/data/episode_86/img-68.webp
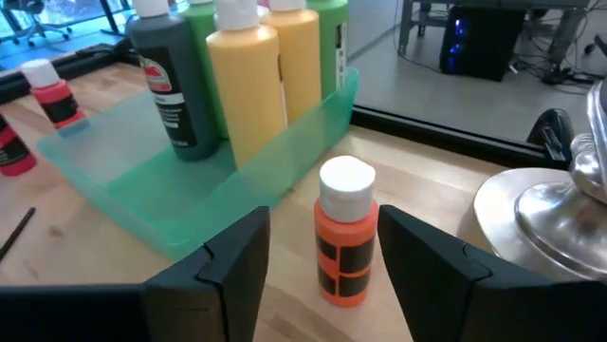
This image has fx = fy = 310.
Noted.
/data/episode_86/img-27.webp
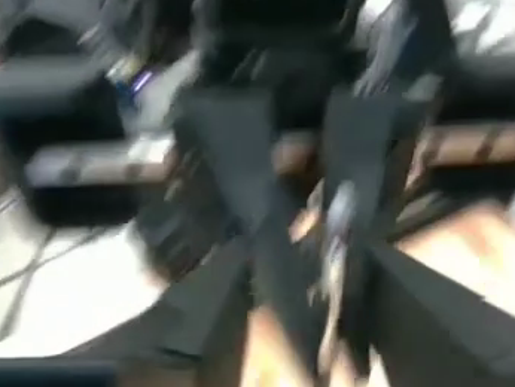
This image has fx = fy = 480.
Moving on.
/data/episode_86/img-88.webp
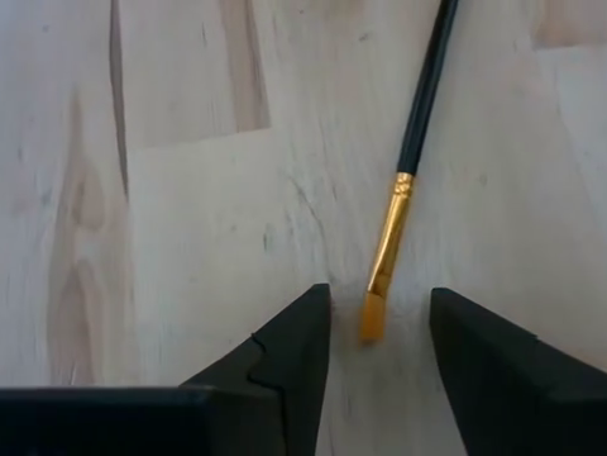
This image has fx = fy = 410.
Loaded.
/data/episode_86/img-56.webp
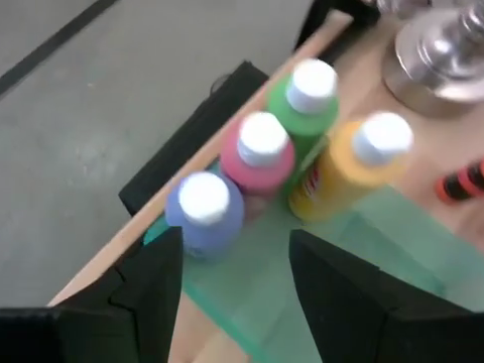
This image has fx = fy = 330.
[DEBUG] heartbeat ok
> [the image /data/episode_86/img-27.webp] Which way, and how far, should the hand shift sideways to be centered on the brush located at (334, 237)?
Right by 9 millimeters
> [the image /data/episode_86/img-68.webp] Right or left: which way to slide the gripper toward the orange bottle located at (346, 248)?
Right
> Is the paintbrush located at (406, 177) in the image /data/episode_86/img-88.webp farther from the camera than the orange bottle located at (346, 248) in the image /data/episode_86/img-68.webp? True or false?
False
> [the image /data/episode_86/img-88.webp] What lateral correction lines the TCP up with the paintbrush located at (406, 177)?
Right by 7 millimeters
